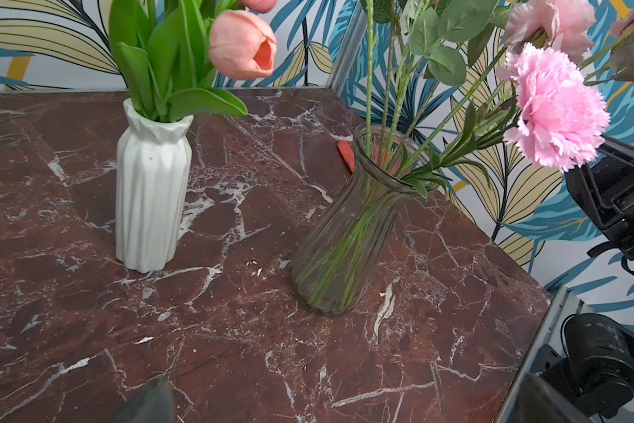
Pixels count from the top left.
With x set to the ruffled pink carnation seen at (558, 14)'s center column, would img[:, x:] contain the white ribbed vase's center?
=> No
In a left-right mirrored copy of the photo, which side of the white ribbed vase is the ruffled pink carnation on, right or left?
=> Left
